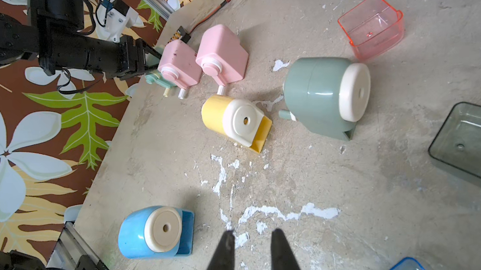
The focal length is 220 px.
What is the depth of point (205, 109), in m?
0.28
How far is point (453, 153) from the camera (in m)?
0.18
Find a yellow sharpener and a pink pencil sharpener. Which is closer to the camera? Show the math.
Yellow sharpener: at (233, 117), depth ≈ 24.8 cm
Pink pencil sharpener: at (222, 57), depth ≈ 35.5 cm
Comparison: 24.8 < 35.5
Closer to the camera: yellow sharpener
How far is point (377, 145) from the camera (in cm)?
22.3
